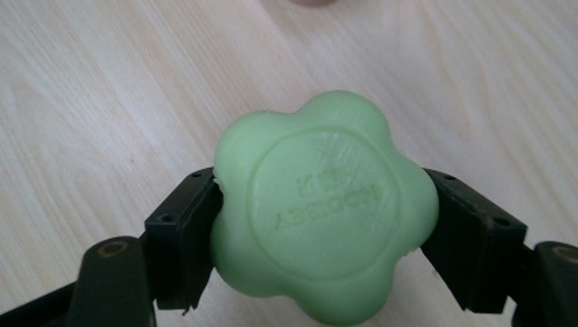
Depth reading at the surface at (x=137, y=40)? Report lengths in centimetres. 14.9 centimetres
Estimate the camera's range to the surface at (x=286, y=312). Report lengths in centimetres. 14.4 centimetres
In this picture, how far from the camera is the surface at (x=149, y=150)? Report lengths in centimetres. 14.6 centimetres
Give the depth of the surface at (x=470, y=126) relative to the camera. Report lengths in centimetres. 15.2 centimetres
